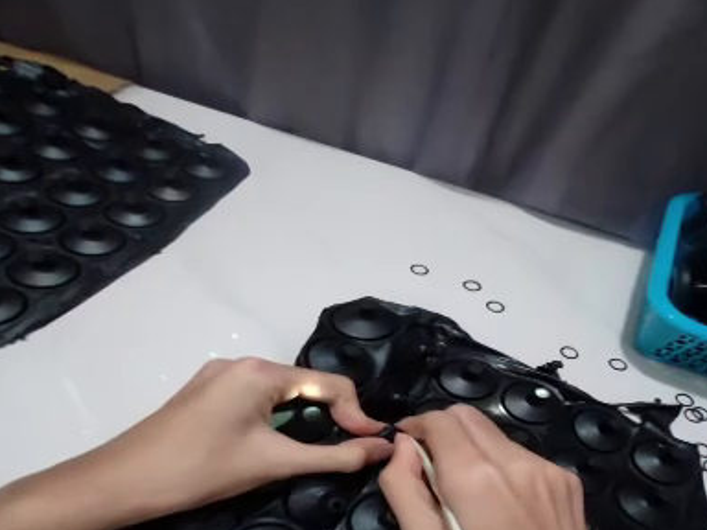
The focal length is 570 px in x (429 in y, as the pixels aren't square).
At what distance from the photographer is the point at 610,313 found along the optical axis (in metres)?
0.414

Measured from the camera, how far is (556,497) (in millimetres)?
197

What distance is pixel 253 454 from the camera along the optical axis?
0.219 metres

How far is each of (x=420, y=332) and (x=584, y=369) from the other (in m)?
0.123

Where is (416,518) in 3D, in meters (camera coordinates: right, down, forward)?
(0.025, 0.135, 0.209)

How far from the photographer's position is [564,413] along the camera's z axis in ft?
1.038

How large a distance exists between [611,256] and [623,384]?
16.8 cm

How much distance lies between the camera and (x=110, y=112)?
512 mm

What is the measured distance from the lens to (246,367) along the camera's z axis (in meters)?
0.236

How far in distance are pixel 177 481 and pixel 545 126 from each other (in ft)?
1.345

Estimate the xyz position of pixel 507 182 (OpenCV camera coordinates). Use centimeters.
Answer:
(12.8, -8.5, 50.9)

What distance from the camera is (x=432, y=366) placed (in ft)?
1.107

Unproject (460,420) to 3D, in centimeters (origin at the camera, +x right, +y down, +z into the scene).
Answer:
(4.6, 8.6, 23.3)

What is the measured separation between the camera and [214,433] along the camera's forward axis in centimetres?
21.2

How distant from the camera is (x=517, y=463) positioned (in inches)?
7.88

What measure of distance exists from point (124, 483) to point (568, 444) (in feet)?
0.757

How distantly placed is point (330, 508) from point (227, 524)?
5.0 centimetres
